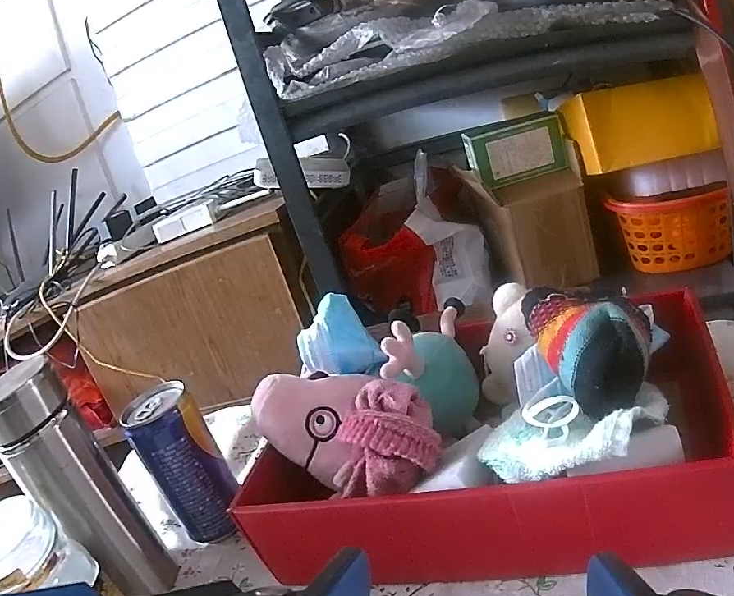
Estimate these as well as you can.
In terms of distance to the camera, which is greater: the point at column 290, row 390 or the point at column 12, row 183? the point at column 12, row 183
Tell me how far into the scene the point at column 179, row 132 sits, measured from the camera. approx. 44.1 inches
Report the point-to-point distance between the point at column 12, row 183 and the point at column 290, row 390. approx. 47.7 inches
How much distance separates the camera from the point at column 161, row 414? approx. 15.3 inches
